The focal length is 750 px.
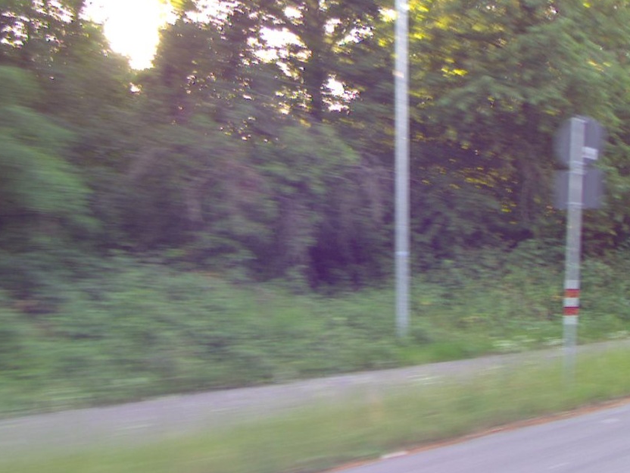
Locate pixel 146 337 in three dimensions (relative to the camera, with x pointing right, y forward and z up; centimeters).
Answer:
(-229, 1004, -132)

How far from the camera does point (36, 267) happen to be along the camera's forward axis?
11.3m

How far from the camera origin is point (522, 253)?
1900 centimetres

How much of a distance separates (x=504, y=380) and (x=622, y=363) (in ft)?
8.49

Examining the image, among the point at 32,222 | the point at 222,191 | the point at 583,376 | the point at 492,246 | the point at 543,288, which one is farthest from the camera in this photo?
the point at 492,246

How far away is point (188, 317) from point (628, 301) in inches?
497

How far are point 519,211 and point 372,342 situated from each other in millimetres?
10737

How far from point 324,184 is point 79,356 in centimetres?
781

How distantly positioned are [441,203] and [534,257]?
291cm

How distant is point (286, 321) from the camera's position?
11.7 metres

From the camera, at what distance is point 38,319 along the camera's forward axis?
10302 millimetres

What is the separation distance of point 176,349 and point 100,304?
157 centimetres

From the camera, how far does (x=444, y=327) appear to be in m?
15.2

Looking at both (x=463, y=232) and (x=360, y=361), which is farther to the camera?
(x=463, y=232)

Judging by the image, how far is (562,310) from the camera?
1798 cm

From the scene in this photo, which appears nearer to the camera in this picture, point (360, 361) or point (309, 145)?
point (360, 361)

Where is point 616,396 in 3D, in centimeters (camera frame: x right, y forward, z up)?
(349, 888, -178)

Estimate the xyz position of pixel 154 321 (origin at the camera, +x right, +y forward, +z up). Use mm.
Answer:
(-2212, 10211, -1125)

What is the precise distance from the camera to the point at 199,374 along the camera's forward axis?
31.7 ft

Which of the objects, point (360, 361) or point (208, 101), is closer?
point (360, 361)

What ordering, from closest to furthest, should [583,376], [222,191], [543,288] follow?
[583,376] < [222,191] < [543,288]

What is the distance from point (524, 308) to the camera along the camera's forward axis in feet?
57.1

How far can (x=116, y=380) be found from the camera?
920cm
